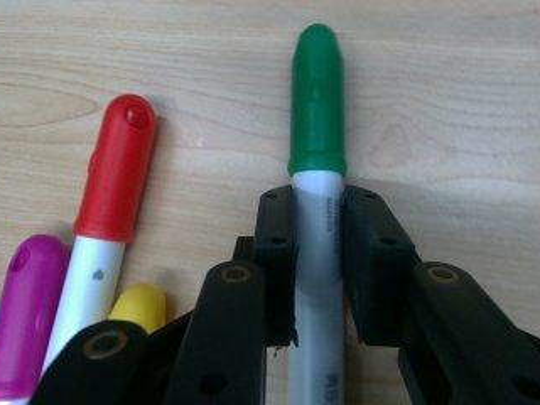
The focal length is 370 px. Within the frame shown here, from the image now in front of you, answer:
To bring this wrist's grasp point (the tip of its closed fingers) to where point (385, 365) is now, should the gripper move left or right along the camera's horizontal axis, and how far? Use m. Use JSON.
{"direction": "right", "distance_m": 0.021}

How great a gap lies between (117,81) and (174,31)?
0.03 m

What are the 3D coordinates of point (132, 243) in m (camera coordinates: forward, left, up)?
(0.124, 0.046, -0.014)

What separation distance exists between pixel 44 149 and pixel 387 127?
0.12 meters

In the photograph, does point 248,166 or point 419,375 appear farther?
point 248,166

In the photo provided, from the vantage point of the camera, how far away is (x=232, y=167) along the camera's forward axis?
12.2cm

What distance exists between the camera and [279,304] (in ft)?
0.25

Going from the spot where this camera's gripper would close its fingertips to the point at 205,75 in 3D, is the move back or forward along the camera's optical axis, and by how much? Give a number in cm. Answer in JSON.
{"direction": "forward", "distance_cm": 1.8}

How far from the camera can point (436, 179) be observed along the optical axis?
0.11 m

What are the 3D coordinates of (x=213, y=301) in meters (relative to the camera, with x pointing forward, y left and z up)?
(0.063, 0.010, -0.017)

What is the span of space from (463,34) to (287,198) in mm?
82

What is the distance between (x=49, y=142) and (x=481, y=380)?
0.15 meters

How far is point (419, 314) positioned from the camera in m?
0.07

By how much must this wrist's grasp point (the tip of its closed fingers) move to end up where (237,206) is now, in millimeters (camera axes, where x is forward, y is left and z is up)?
(8, 23, 5)

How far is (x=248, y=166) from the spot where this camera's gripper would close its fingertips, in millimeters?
28

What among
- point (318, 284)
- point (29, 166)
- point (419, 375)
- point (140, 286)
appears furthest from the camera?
point (29, 166)

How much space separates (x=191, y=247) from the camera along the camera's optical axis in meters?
0.12

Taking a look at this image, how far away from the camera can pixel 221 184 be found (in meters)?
0.12

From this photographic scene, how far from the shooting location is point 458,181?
108 millimetres

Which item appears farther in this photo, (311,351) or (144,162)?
(144,162)

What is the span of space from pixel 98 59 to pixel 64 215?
0.195ft

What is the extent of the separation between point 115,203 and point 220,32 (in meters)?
0.07

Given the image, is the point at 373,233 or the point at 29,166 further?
the point at 29,166

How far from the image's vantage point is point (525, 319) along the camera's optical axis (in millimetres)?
99

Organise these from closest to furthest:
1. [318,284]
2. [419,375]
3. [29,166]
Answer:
[419,375]
[318,284]
[29,166]

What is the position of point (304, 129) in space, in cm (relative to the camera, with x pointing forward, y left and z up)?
(9.3, -0.9, 1.9)

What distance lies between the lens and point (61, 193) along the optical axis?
133 millimetres
